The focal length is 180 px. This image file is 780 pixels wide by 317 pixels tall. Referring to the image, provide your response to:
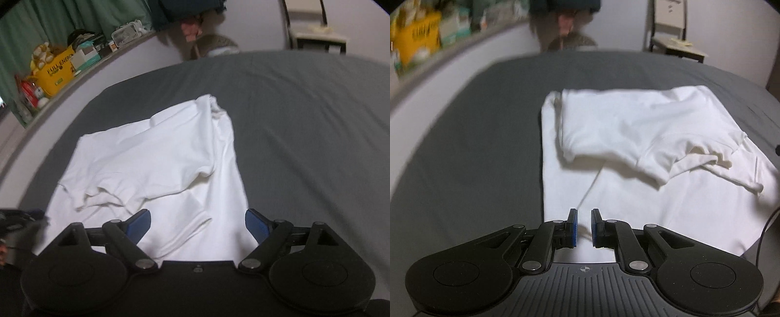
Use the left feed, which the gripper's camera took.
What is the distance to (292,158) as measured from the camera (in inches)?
8.11

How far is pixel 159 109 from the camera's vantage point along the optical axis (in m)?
0.392

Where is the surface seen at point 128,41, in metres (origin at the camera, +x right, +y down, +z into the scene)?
(-0.525, -0.959, 1.024)

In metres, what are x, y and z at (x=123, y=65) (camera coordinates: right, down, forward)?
(-0.454, -0.627, 0.885)

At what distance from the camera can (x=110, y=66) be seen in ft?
2.614

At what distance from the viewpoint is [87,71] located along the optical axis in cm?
65.1

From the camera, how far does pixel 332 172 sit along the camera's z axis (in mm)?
175

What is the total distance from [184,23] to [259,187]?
141.0 cm

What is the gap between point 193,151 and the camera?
0.243 m

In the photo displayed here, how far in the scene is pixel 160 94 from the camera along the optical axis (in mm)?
451

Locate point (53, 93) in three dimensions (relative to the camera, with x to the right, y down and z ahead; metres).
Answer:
(-0.910, -0.476, 0.779)

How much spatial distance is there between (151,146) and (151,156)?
0.064ft

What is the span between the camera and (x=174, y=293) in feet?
0.141

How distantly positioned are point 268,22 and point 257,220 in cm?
173.8

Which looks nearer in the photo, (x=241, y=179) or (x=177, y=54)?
(x=241, y=179)

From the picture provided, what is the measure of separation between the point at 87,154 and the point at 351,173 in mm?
482

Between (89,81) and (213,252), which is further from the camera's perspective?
(89,81)

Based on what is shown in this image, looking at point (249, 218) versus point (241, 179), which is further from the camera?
point (241, 179)

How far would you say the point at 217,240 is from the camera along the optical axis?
0.572ft

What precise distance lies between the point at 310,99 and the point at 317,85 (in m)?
0.068

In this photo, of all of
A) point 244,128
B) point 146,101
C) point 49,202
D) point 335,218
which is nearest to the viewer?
point 335,218

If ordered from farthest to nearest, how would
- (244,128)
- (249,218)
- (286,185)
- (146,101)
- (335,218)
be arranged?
(146,101) > (244,128) > (286,185) > (335,218) > (249,218)

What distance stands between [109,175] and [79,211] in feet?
0.304
